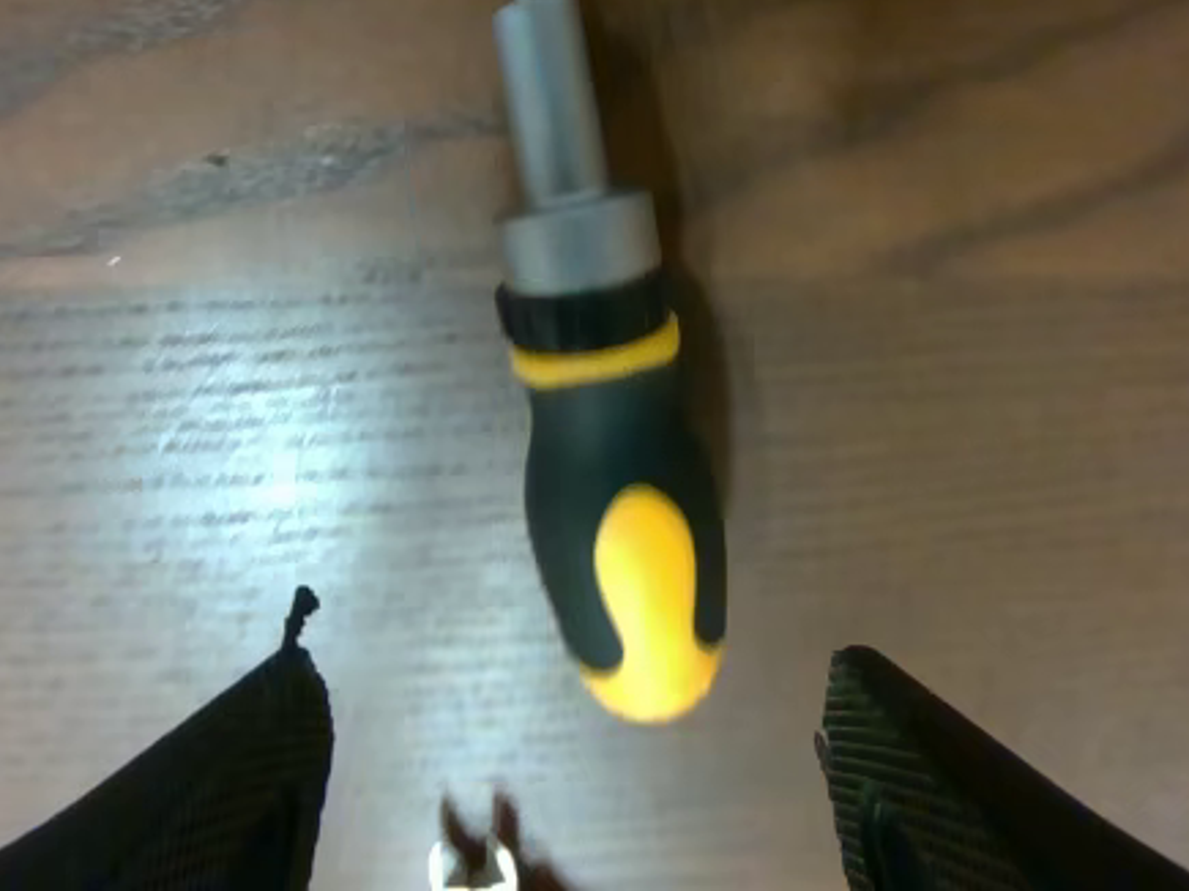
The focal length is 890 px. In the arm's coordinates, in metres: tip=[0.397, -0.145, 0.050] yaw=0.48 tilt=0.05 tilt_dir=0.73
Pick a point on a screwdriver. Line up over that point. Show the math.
Screwdriver: at (624, 523)
Going straight down, the gripper lands at: (560, 541)
Offset right in the picture ≈ 0.008 m
Offset up in the picture ≈ 0.005 m
Picture right, in the arm's axes = (cos(yaw), sin(yaw)) = (cos(0.48), sin(0.48)) = (0.887, 0.462)
Picture up, in the arm's axes = (-sin(yaw), cos(yaw)) = (-0.462, 0.887)
Move = offset right × picture right + offset up × picture up = 0.008 × (0.887, 0.462) + 0.005 × (-0.462, 0.887) = (0.005, 0.008) m
New position = tip + move = (0.397, -0.145) + (0.005, 0.008) = (0.402, -0.137) m
Length of the move = √(0.005² + 0.008²) = 0.009 m
Lined up already (within 0.02 m)? 0.009 < 0.02, so yes
